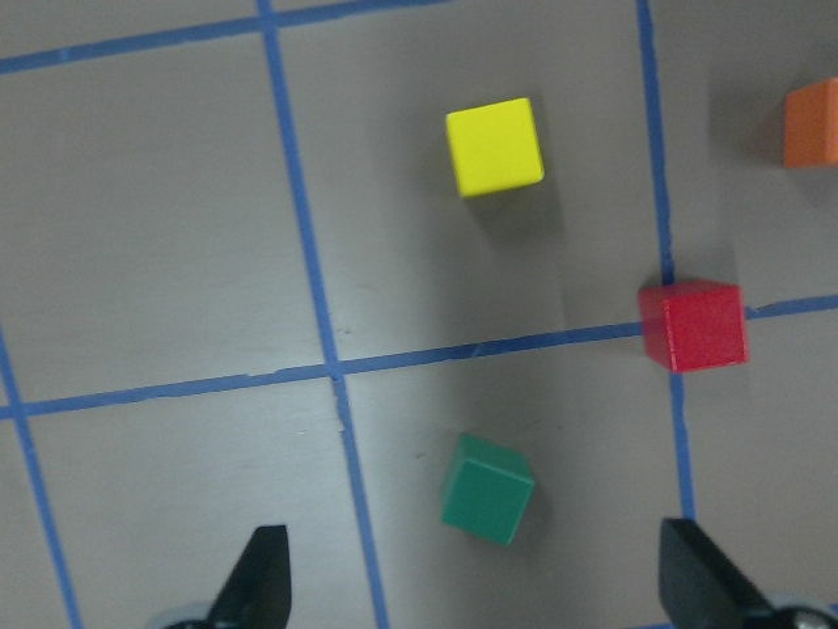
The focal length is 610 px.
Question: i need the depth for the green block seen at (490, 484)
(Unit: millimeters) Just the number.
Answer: 394

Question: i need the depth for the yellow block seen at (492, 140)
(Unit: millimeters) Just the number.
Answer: 362

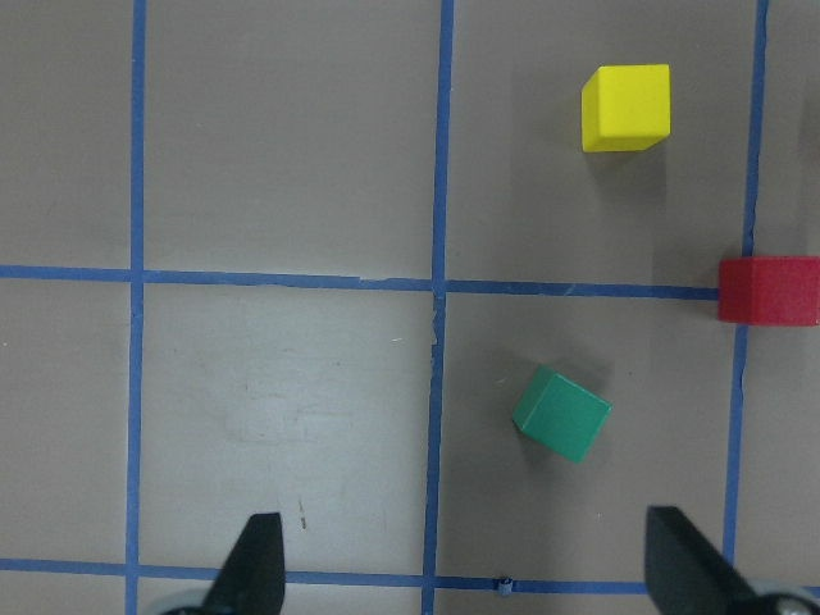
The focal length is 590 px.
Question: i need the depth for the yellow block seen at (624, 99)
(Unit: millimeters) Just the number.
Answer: 413

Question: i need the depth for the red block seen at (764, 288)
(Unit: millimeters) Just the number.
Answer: 418

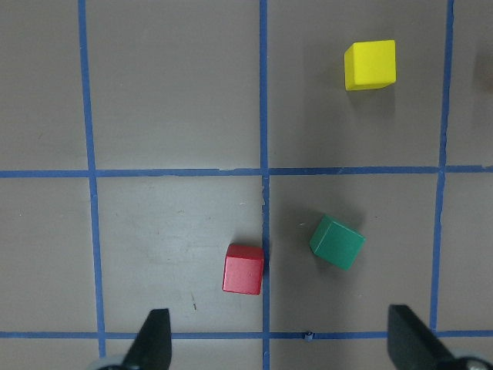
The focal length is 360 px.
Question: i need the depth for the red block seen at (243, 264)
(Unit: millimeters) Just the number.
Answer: 453

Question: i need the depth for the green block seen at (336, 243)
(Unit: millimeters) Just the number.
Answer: 448

